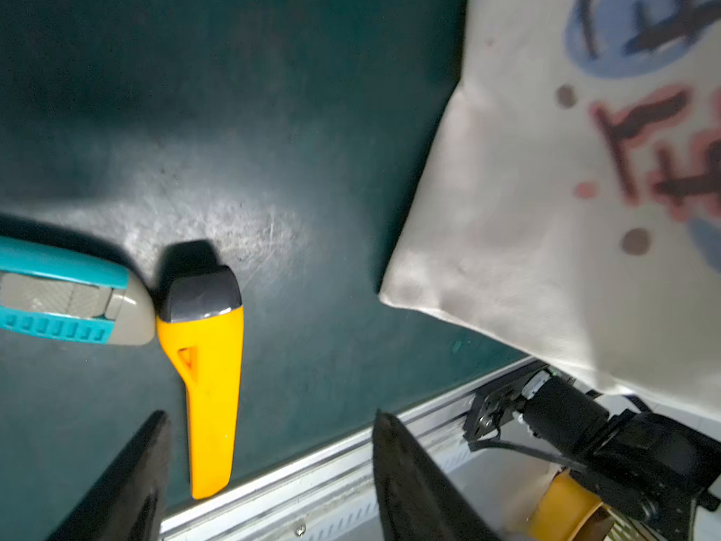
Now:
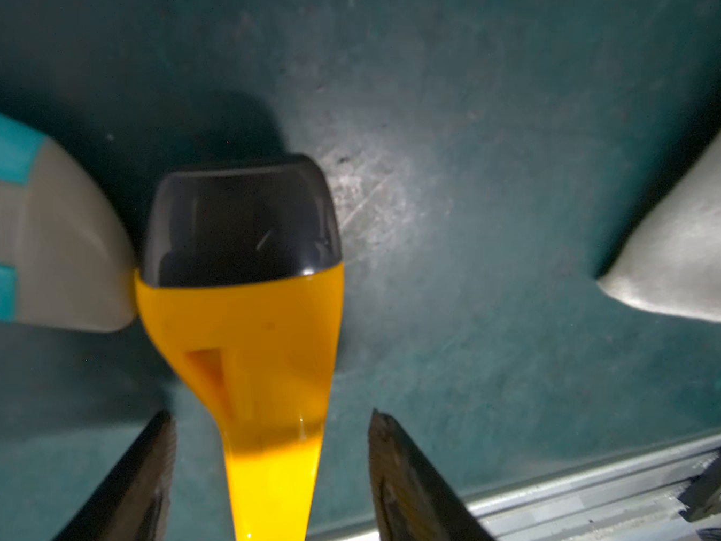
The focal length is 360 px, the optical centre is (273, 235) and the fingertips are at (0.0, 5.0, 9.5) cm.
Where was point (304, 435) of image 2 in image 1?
[229, 396]
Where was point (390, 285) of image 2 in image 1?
[267, 312]
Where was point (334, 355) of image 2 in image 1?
[242, 351]
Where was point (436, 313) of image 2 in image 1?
[292, 323]
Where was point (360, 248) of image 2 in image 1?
[251, 295]
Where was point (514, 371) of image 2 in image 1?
[339, 351]
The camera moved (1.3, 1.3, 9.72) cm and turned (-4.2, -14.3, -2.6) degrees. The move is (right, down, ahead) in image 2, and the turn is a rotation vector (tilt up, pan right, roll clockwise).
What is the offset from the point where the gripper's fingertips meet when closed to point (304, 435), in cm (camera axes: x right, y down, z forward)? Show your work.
In image 1: (229, 396)
Lens distortion: small, but non-square pixels can throw off triangulation
Depth ≈ 8.5 cm
Right of the camera ≈ 0.7 cm
Down from the camera ≈ 4.4 cm
From the fingertips = (right, down, depth) − fingertips = (0.7, 4.4, 8.5) − (0.0, 5.0, 9.5) = (0.7, -0.6, -1.0) cm
Would the fingertips close on that exact spot? maybe
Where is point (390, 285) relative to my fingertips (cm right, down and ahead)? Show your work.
In image 1: (267, 312)
Lens distortion: small
Without the rotation = (267, 312) rotated by (4.2, 14.3, 2.6) degrees = (355, 288)
Shift in x = 355 − 390 = -35 px
Pixels from centre = 355 − 273 = 82 px
Depth = (focal length × move right − pixels from centre × move ahead) / shift = (360 × 1.3 − 82 × 9.72) / (-35) = (468 − 797.04) / (-35) = -329.04 / (-35) = 9.4 cm
Right of the camera = (x − centre x) × depth / focal length = (390 − 273) × 9.4 / 360 = 3.1 cm
Down from the camera = (y − centre y) × depth / focal length = (285 − 235) × 9.4 / 360 = 1.3 cm
From the fingertips = (right, down, depth) − fingertips = (3.1, 1.3, 9.4) − (0.0, 5.0, 9.5) = (3.1, -3.7, -0.1) cm
Would the fingertips close on that exact spot? no
